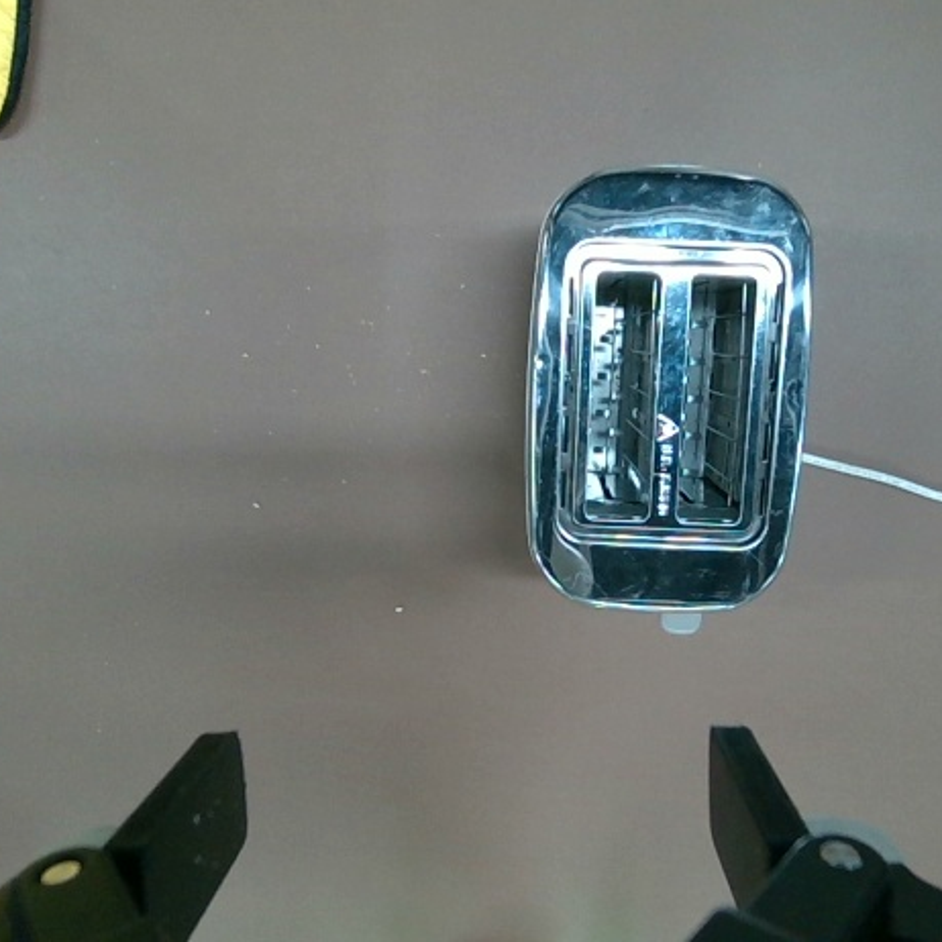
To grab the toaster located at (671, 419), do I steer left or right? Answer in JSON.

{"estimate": "right"}

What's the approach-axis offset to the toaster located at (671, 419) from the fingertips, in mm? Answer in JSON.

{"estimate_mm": 277}

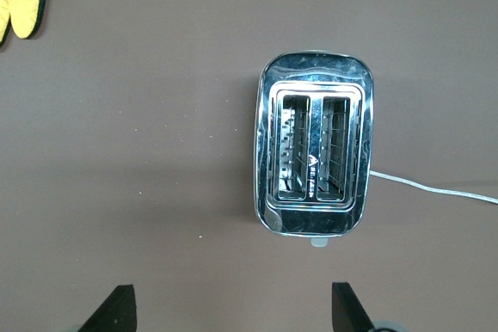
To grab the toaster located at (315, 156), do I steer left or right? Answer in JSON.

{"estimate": "right"}

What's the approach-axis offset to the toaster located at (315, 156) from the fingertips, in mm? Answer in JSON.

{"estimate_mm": 279}

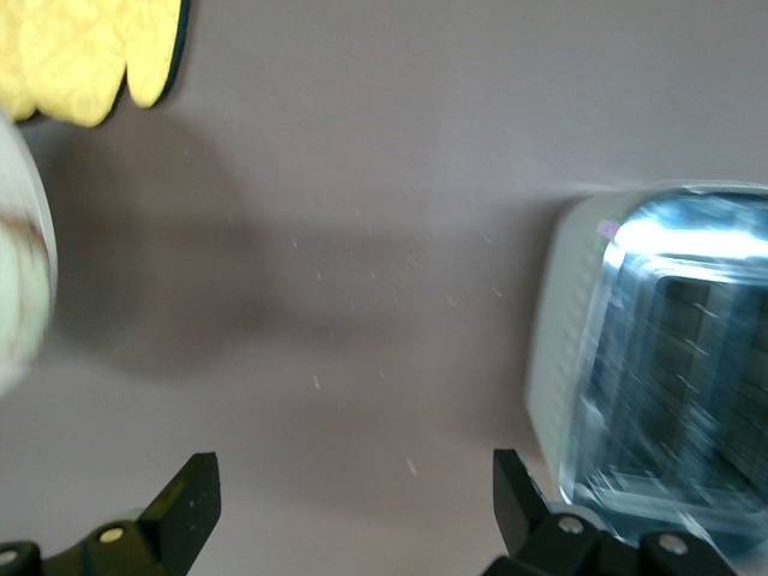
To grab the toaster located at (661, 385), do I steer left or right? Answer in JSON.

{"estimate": "right"}

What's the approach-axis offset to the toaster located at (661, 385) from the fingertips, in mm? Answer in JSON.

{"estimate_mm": 140}

